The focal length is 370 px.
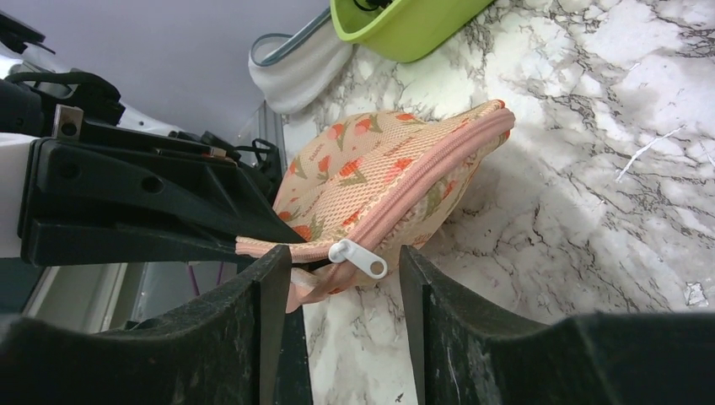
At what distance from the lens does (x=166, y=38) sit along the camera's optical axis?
0.634 meters

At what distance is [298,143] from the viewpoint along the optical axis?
55.4cm

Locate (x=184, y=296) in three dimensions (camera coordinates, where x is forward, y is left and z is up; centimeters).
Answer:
(64.3, 31.1, -16.2)

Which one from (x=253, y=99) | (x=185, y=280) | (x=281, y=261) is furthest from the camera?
(x=253, y=99)

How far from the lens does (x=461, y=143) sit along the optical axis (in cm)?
15.1

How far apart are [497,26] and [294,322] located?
0.353 m

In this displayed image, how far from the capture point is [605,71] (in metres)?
0.246

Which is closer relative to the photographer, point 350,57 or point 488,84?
point 488,84

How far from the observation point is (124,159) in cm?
17.7

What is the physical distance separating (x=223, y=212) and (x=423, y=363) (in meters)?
0.130

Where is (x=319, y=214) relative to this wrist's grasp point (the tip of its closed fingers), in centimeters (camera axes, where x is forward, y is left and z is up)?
(5.4, 1.5, 1.3)

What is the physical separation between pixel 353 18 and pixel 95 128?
36.3 centimetres

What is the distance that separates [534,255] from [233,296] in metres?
0.200

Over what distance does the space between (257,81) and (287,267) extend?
1.579 feet

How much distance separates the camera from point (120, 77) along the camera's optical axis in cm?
66.2

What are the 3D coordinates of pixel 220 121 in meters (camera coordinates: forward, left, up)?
(0.760, 0.292, 0.173)

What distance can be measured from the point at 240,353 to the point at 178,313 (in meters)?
0.017

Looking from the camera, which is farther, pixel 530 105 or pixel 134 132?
pixel 530 105

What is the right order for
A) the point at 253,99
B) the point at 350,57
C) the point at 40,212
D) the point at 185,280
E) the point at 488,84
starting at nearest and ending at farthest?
1. the point at 40,212
2. the point at 488,84
3. the point at 350,57
4. the point at 185,280
5. the point at 253,99

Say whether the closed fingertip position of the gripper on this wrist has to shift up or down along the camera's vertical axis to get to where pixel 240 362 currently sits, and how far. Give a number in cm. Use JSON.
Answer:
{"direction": "down", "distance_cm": 1.8}

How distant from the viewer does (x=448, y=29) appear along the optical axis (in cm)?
37.2

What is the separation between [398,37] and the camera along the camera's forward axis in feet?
1.207

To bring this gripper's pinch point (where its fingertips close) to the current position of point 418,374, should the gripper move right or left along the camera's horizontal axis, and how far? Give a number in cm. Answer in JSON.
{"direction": "right", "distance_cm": 2.3}

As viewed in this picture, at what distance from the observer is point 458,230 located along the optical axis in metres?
0.281

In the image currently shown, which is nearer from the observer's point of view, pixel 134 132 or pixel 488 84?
pixel 134 132

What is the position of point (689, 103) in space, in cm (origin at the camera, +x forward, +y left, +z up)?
(20.3, -18.5, 5.7)

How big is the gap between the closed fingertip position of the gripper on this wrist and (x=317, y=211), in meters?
0.064
